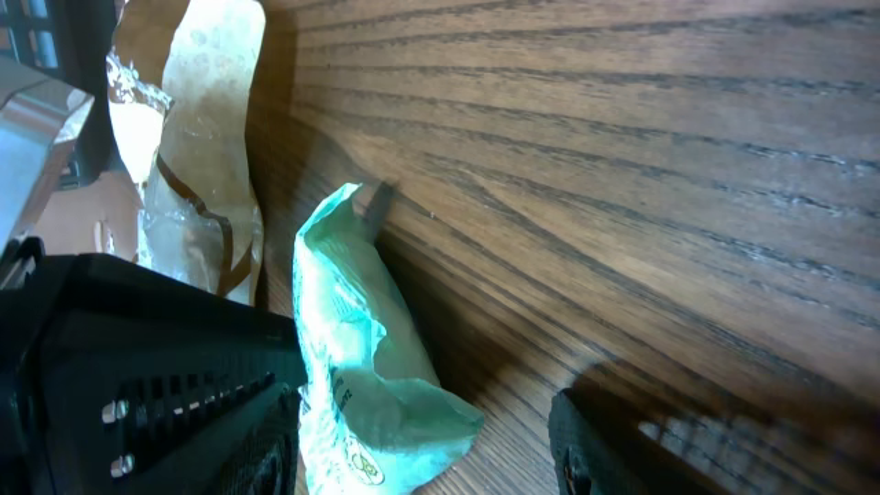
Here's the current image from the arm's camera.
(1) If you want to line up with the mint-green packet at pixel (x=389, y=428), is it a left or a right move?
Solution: Left
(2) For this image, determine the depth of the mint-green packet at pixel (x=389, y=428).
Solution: Roughly 4.0 inches
